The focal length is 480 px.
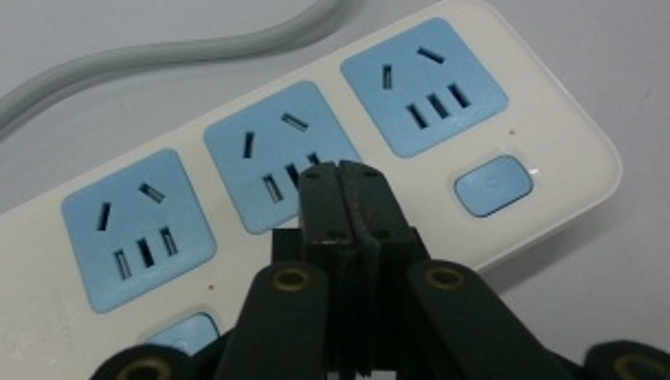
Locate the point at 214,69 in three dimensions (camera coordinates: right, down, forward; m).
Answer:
(-0.045, -0.045, 0.172)

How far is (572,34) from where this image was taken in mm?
173

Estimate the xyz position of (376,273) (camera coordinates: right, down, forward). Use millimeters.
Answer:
(6, 13, 77)

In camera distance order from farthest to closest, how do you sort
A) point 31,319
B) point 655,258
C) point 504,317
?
point 655,258 → point 31,319 → point 504,317

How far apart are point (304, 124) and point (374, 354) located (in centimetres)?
6.7

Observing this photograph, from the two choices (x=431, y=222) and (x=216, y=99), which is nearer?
(x=431, y=222)

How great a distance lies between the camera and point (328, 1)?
172mm

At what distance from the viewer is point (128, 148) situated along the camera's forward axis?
16.1 centimetres

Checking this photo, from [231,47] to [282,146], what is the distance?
6.3 cm

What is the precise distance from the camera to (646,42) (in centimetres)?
17.1

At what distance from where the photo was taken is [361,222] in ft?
0.27

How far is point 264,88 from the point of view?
13.4cm

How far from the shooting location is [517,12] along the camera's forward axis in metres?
0.18

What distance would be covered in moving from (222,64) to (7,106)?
7.9cm

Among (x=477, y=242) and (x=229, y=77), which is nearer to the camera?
(x=477, y=242)

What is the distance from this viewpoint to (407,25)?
139 millimetres

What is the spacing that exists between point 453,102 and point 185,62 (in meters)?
0.10

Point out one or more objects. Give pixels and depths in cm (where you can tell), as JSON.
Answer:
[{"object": "power strip", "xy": [295, 179]}, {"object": "blue switch", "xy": [493, 183], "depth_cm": 12.1}]
